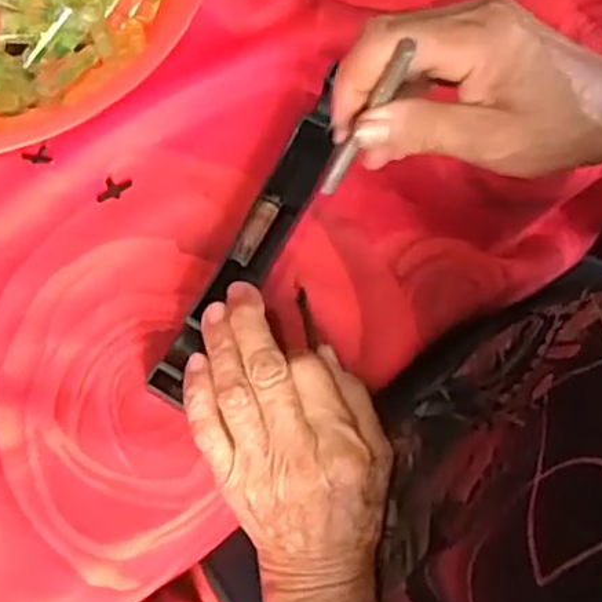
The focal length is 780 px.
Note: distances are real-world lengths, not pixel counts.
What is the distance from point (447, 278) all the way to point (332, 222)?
0.215 feet

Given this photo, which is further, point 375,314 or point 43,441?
point 375,314

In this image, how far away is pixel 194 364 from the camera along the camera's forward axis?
35.5 centimetres

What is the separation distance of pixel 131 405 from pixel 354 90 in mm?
184

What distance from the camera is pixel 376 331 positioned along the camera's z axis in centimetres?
40.3

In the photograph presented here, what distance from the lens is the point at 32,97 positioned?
0.386m

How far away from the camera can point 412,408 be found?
43.6 centimetres

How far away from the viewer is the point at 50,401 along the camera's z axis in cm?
37.3

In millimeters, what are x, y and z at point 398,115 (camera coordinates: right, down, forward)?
(38, -74, 313)

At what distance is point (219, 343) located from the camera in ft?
1.151

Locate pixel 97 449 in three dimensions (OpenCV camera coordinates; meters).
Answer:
(-0.098, 0.071, 0.371)

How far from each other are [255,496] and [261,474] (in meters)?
0.012

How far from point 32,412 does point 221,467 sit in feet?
0.321

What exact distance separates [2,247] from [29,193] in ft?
0.105

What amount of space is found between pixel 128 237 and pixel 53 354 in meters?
0.072

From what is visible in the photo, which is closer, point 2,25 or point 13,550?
point 13,550

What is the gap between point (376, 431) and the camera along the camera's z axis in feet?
1.240

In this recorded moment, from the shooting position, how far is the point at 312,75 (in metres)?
0.436

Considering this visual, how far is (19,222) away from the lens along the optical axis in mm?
394

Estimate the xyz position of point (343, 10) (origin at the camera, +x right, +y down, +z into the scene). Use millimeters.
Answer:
(24, -169, 451)

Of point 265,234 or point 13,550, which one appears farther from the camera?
point 265,234
